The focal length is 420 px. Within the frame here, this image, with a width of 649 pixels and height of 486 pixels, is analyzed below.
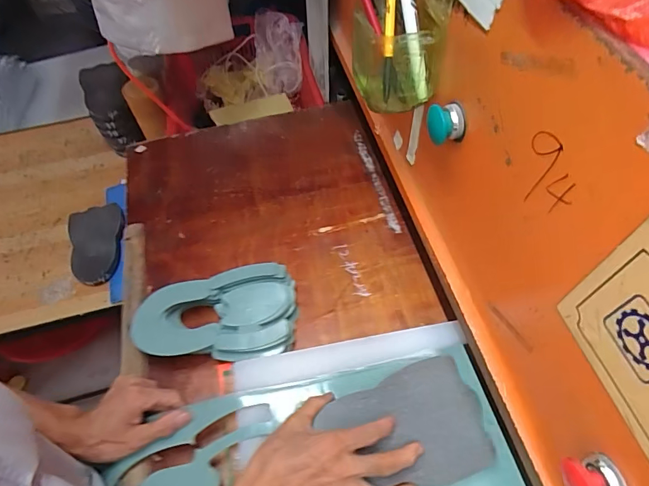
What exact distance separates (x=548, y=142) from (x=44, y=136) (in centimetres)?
124.7

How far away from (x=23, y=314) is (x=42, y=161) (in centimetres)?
43.1

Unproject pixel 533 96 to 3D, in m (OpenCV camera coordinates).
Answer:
(0.152, -0.106, 0.303)

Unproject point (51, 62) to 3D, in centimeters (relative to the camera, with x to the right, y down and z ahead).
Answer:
(-120.5, -79.7, 184.3)

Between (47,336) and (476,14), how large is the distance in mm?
1312

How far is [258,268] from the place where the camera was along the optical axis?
0.592m

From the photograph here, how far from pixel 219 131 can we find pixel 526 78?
64.0cm

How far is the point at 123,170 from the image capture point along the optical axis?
1050mm

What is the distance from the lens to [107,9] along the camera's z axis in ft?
1.791

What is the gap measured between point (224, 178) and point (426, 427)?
518mm

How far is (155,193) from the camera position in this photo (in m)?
0.733

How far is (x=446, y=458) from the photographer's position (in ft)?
1.434

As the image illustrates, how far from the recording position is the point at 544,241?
0.328 m

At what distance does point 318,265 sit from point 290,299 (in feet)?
0.300

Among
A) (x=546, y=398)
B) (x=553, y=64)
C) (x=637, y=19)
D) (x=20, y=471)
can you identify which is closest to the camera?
(x=637, y=19)

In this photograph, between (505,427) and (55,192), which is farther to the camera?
(55,192)

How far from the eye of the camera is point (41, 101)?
196.4 centimetres

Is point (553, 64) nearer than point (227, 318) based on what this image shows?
Yes

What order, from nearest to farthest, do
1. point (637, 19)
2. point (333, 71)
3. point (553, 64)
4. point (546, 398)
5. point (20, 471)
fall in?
point (637, 19), point (553, 64), point (20, 471), point (546, 398), point (333, 71)

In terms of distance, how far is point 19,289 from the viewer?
87.7 cm

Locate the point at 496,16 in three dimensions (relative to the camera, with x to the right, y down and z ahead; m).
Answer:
(0.132, -0.174, 0.322)

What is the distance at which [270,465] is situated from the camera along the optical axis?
39.8cm

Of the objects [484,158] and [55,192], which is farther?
[55,192]
